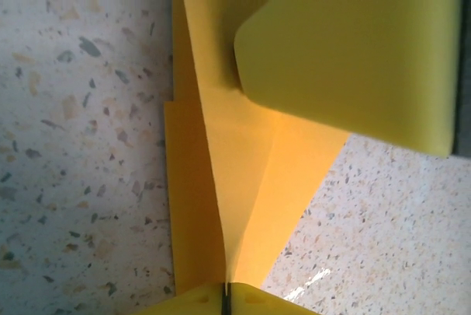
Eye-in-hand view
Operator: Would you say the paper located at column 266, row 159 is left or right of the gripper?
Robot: right
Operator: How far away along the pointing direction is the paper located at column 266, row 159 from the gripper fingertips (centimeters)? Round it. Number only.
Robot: 3
